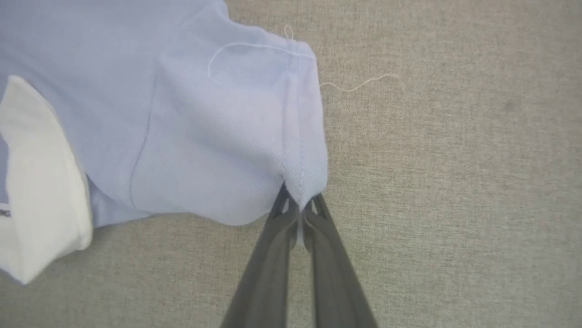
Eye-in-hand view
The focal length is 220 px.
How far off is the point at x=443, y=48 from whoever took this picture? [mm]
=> about 145 millimeters
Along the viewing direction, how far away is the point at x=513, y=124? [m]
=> about 0.137 meters
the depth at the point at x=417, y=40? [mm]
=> about 147 millimeters
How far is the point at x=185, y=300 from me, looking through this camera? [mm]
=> about 129 millimeters
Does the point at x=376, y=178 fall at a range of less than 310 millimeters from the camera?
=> yes
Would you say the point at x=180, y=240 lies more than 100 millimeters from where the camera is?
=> yes
